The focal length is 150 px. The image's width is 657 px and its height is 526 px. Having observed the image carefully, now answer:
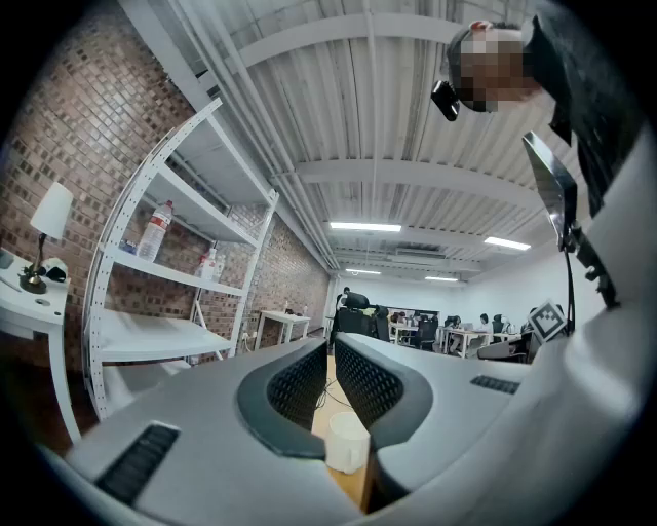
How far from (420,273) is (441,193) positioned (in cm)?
289.7

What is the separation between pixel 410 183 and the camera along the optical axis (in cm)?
170.3

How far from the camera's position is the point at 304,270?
3688 mm

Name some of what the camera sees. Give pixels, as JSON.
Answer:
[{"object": "cup", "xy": [348, 442]}]

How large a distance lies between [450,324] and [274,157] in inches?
208.62

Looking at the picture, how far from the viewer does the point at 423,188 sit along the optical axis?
204.8 cm

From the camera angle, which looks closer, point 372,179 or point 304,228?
point 372,179

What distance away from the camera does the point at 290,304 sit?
3.144 m

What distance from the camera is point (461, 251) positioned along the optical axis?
340.2 centimetres

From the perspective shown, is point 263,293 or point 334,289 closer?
point 263,293

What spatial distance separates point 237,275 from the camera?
1.748m

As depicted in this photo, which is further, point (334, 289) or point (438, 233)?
point (334, 289)

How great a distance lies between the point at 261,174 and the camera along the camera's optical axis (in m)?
1.835

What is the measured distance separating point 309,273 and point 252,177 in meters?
3.156

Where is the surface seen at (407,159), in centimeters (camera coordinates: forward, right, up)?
(168.1, 99.3, 136.1)

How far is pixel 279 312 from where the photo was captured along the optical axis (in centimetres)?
259.1

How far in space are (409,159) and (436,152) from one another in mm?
366

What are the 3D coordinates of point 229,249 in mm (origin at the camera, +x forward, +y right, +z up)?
(1582, -1156, 169)
